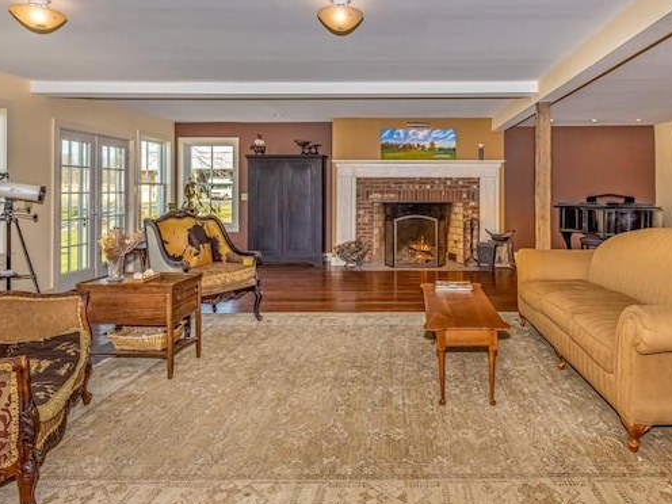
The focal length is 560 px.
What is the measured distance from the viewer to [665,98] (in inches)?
286

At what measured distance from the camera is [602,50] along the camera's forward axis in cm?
446

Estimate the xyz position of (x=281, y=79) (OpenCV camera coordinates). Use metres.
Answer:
(-0.61, -1.91, 6.18)

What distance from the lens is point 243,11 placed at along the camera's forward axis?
4.02 metres

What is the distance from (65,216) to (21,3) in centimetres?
365

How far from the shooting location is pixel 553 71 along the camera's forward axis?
5719mm

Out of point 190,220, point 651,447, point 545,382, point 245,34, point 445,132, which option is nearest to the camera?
point 651,447

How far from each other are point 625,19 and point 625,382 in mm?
2783

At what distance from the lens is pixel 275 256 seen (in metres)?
9.45

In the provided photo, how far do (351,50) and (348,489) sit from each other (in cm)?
394

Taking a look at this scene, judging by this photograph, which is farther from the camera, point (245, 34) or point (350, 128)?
point (350, 128)

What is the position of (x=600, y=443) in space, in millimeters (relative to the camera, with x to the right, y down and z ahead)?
(1230, 891, 2592)

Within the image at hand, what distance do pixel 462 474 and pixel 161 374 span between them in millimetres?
2120

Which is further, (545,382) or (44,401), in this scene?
(545,382)

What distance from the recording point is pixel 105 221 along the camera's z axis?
26.1 feet

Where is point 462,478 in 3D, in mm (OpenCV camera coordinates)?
(513, 920, 2258)

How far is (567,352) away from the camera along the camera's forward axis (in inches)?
137

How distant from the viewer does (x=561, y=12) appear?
405cm

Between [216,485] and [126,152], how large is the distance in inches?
284

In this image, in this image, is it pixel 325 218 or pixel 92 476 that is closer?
pixel 92 476

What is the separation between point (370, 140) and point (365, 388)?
6635 millimetres

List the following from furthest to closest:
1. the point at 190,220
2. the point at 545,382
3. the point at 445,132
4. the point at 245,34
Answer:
1. the point at 445,132
2. the point at 190,220
3. the point at 245,34
4. the point at 545,382

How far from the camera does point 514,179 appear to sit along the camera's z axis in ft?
32.1
